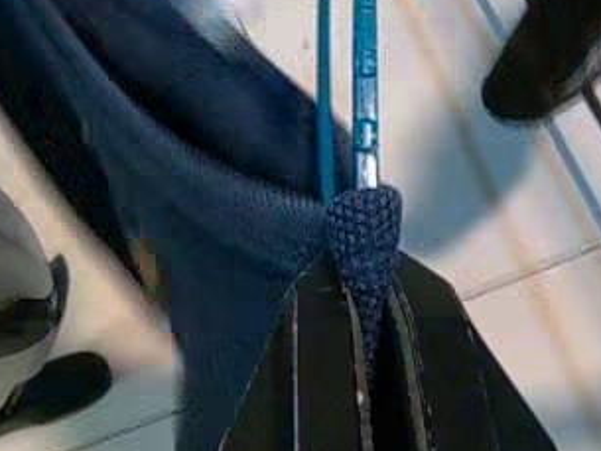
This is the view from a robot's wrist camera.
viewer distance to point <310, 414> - 0.074 meters.
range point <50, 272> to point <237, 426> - 0.546 meters.
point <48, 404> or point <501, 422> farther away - Point <48, 404>.
